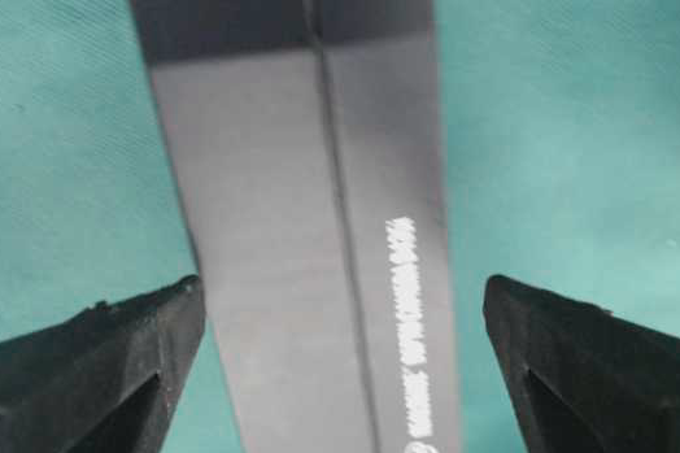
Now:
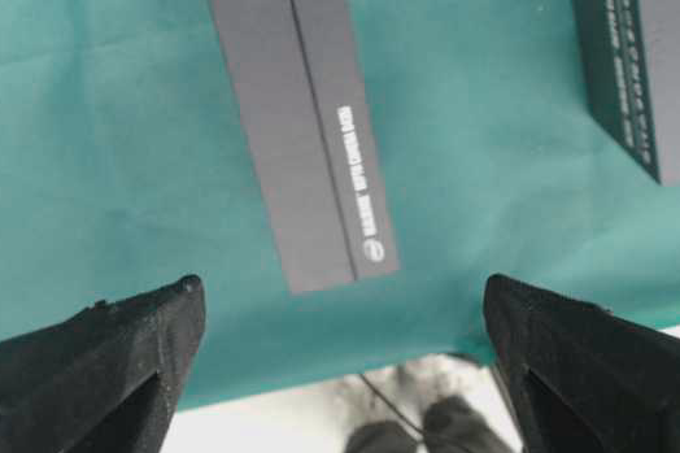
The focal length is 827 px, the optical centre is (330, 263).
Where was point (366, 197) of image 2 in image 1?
[421, 377]
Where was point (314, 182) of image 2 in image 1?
[327, 351]
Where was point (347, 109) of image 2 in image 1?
[404, 223]
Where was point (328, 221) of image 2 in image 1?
[348, 417]
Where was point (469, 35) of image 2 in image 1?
[589, 61]
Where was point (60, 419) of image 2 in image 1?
on the gripper
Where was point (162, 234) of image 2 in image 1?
hidden
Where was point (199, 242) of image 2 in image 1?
hidden
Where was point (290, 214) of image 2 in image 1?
[274, 405]
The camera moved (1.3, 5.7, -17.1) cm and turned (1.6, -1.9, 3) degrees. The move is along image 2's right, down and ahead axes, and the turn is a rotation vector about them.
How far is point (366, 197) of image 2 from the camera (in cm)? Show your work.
Match in image 1: (421, 377)
Lens distortion: small
Corrected for the turn = (421, 377) rotated by (-1.6, 1.9, -3) degrees = (456, 395)
Shift in y = 395 - 197 = 198 px
Pixels from centre = 395 - 263 = 132 px
Depth = (focal length × move down - pixels from centre × move ahead) / shift = (827 × 5.7 - 132 × (-17.1)) / 198 = (4713.9 - (-2257.2)) / 198 = 6971.1 / 198 = 35.2 cm
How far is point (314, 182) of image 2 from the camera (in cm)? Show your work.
Match in image 1: (327, 351)
Lens distortion: small
Corrected for the turn = (327, 351) rotated by (-1.6, 1.9, -3) degrees = (360, 374)
Shift in y = 374 - 182 = 192 px
Pixels from centre = 374 - 263 = 111 px
Depth = (focal length × move down - pixels from centre × move ahead) / shift = (827 × 5.7 - 111 × (-17.1)) / 192 = (4713.9 - (-1898.1)) / 192 = 6612 / 192 = 34.4 cm
